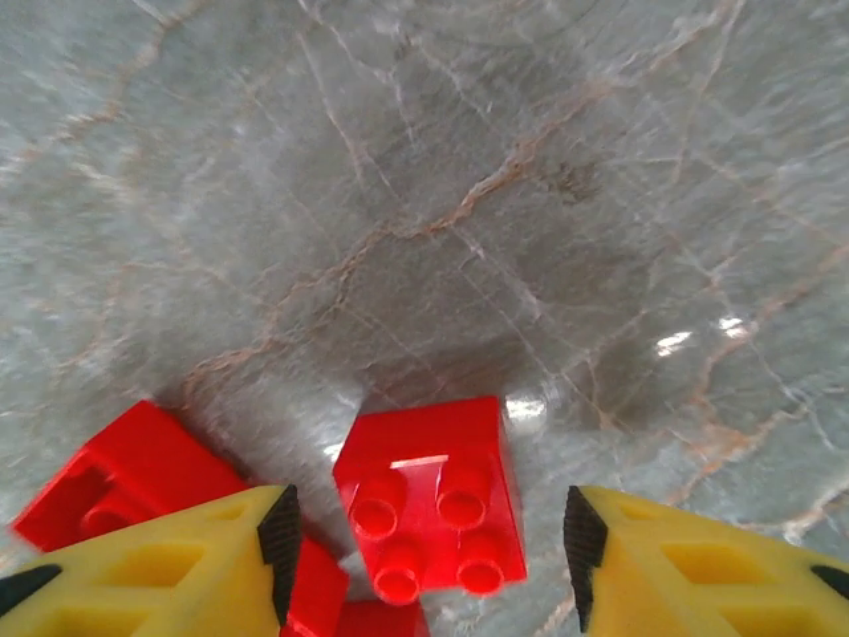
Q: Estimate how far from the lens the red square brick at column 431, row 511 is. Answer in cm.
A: 9.7
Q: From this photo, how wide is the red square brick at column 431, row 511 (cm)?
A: 3.0
